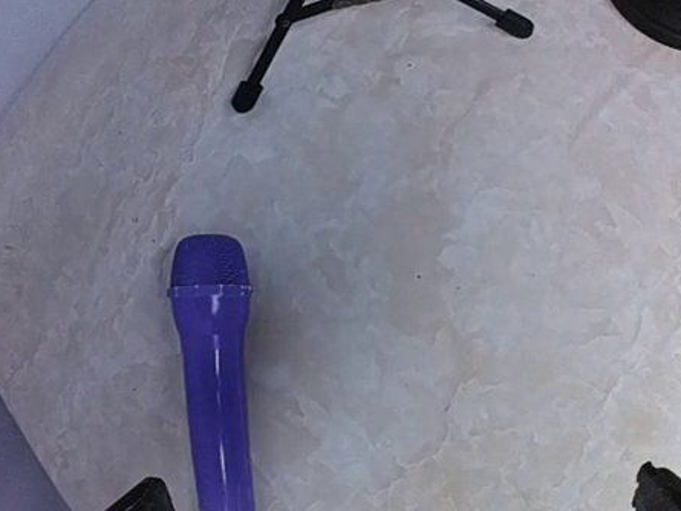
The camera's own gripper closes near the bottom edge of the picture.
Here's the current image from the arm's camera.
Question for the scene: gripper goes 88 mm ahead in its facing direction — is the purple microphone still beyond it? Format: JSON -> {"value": true}
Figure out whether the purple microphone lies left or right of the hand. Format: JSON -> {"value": "left"}
